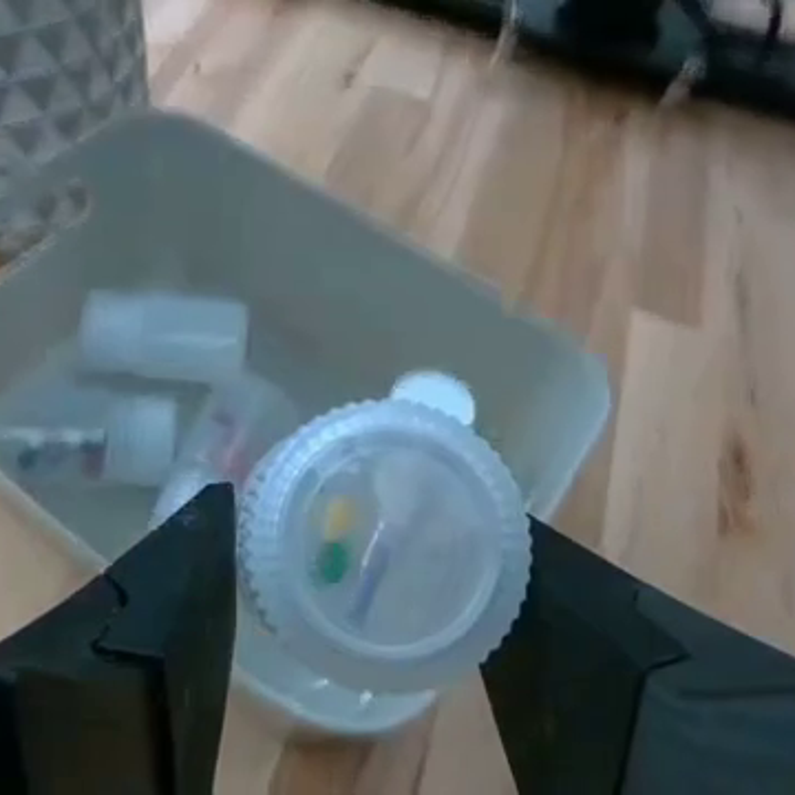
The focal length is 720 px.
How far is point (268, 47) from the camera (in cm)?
44.1
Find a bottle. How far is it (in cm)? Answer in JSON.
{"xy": [153, 334], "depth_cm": 27.1}
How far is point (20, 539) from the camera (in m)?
0.25
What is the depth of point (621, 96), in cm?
44.2
